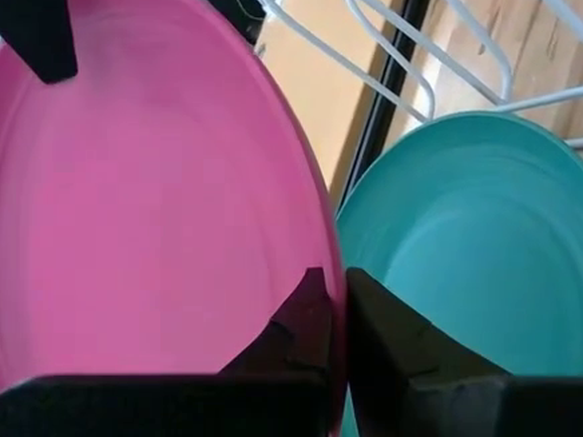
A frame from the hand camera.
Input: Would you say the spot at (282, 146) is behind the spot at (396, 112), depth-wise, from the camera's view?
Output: no
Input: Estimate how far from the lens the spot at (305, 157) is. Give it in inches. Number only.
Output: 3.5
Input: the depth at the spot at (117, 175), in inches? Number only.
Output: 6.4
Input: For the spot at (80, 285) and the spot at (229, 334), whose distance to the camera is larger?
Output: spot at (80, 285)
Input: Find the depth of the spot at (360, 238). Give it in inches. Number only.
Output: 13.4
